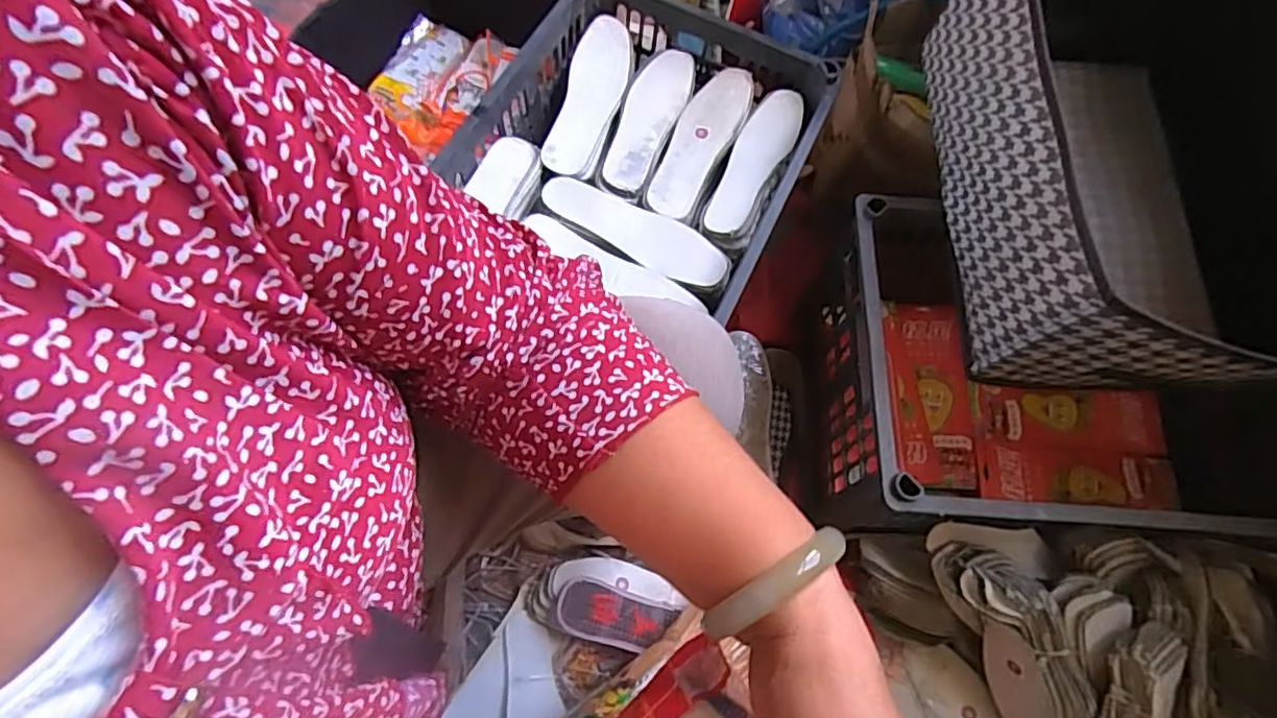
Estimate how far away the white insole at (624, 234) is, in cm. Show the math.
Edge pixels: (542, 187), (729, 276)
Real size ≈ 23.5 cm
Size in pixels = √((729 − 542)² + (276 − 187)²) = 207 px
Focal length ≈ 640 px
Depth = focal length × real size ÷ size in pixels = 640 × 23.5 ÷ 207 = 72.7 cm
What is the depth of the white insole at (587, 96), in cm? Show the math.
Edge pixels: (618, 19), (563, 175)
Real size ≈ 20.4 cm
Size in pixels = √((618 − 563)² + (175 − 19)²) = 165 px
Depth = focal length × real size ÷ size in pixels = 640 × 20.4 ÷ 165 = 79.1 cm
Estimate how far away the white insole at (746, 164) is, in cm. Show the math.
Edge pixels: (793, 90), (717, 238)
Real size ≈ 19.7 cm
Size in pixels = √((793 − 717)² + (238 − 90)²) = 166 px
Depth = focal length × real size ÷ size in pixels = 640 × 19.7 ÷ 166 = 76.0 cm
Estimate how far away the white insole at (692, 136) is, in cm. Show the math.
Edge pixels: (740, 68), (662, 215)
Real size ≈ 20.2 cm
Size in pixels = √((740 − 662)² + (215 − 68)²) = 166 px
Depth = focal length × real size ÷ size in pixels = 640 × 20.2 ÷ 166 = 77.9 cm
